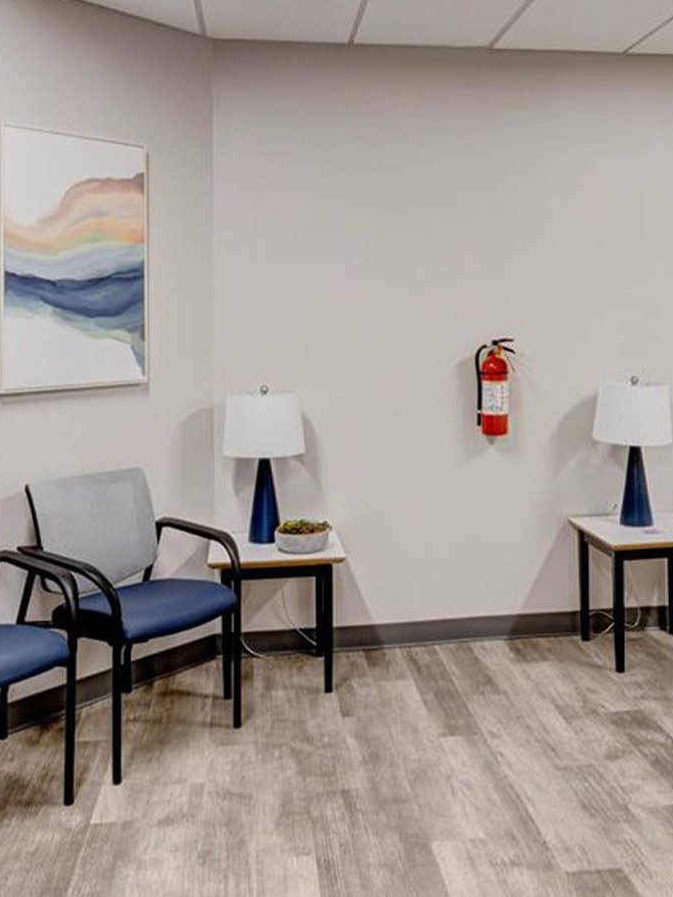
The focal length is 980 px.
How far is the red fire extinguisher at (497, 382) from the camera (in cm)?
317.6
